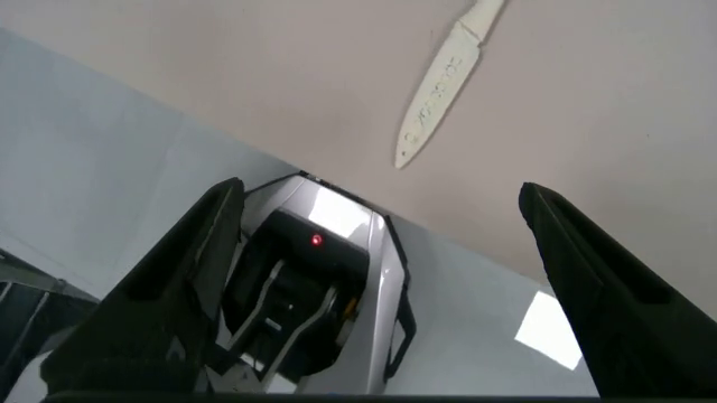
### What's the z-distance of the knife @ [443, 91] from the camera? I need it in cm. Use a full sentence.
The knife @ [443, 91] sits 29.0 cm from the camera.

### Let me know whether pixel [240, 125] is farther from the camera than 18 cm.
yep

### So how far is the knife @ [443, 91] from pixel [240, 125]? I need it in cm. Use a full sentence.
From the knife @ [443, 91] to pixel [240, 125] it is 17.6 cm.

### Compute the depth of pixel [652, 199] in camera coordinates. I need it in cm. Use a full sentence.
Along the camera's viewing axis, pixel [652, 199] is 27.0 cm out.

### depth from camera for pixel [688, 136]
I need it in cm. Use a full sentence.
From the viewpoint of this photo, pixel [688, 136] is 26.8 cm away.

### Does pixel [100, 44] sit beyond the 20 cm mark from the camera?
yep

